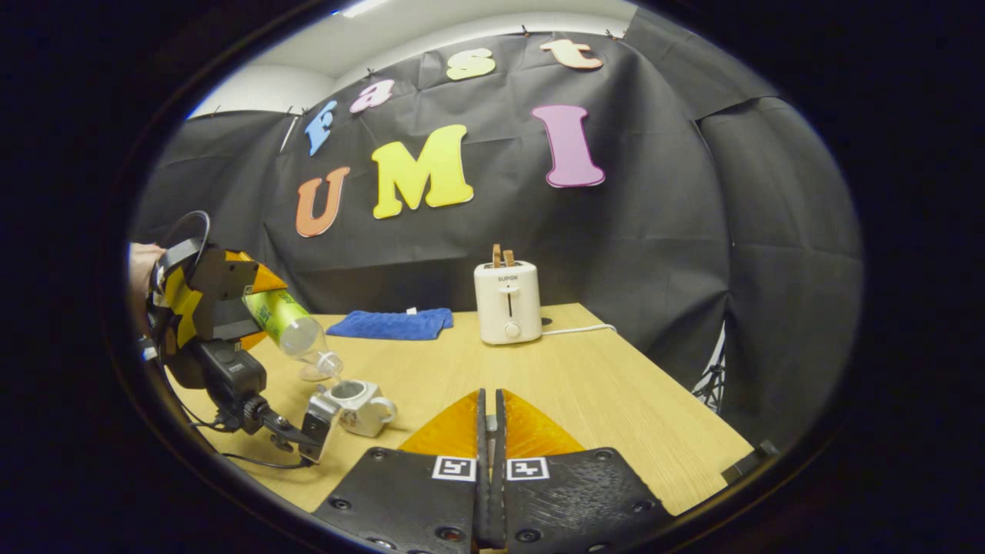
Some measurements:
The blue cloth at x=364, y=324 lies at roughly 61.2 cm from the camera.
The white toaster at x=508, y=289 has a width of 12.3 cm.
